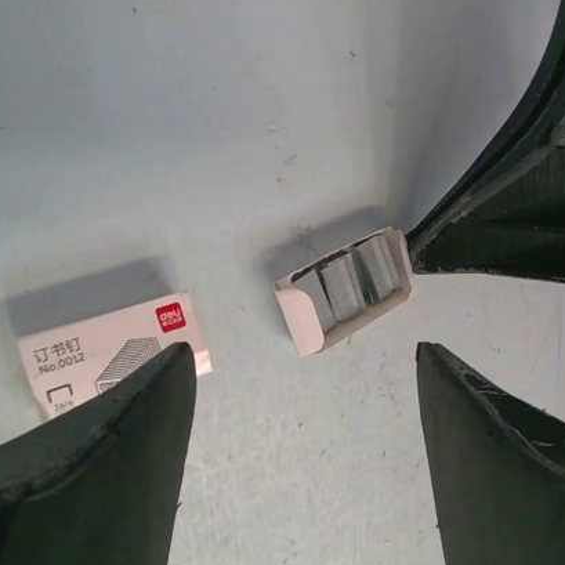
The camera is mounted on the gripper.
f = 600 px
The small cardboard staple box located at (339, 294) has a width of 0.034 m.
